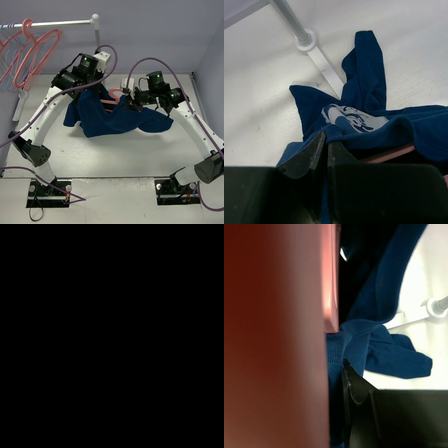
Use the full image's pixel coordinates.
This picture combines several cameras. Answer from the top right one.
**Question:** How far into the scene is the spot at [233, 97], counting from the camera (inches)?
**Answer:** Roughly 19.0in.

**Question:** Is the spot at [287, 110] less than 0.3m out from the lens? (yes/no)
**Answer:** No

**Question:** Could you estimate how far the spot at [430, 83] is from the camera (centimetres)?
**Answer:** About 44.7cm from the camera.

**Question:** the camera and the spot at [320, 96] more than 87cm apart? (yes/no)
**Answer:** No

